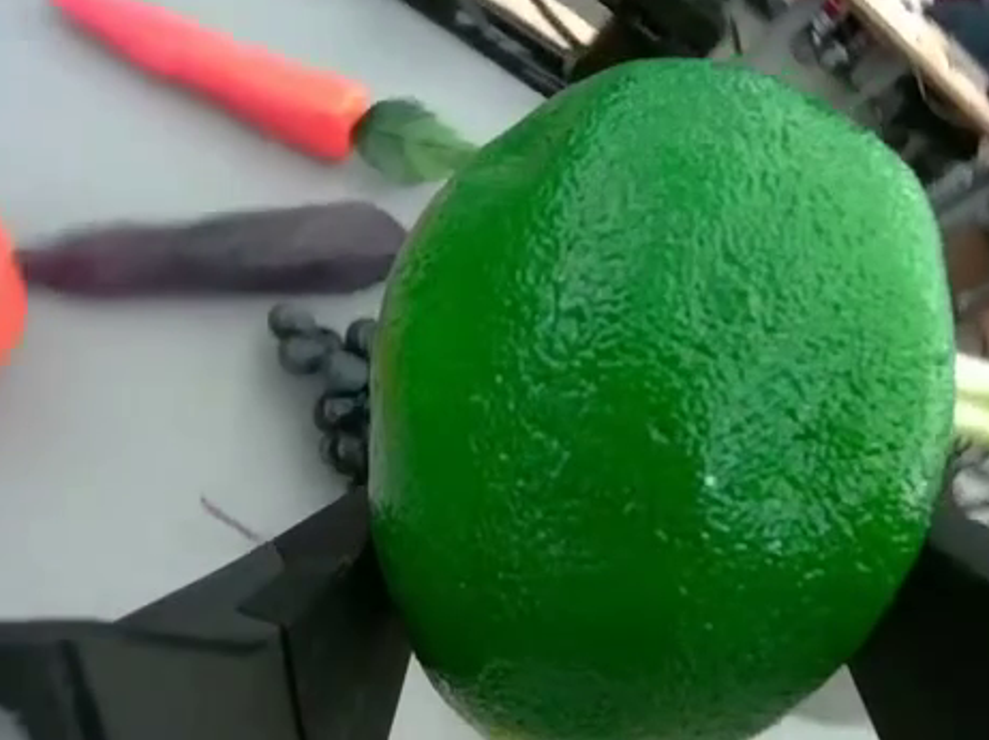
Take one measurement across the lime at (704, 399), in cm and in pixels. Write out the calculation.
Real size ~ 6.0 cm
Opposite edges: (371, 399), (953, 399)
Size in pixels = 953 - 371 = 582 px
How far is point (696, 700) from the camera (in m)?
0.069
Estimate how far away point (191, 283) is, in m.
0.276
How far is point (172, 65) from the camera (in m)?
0.327
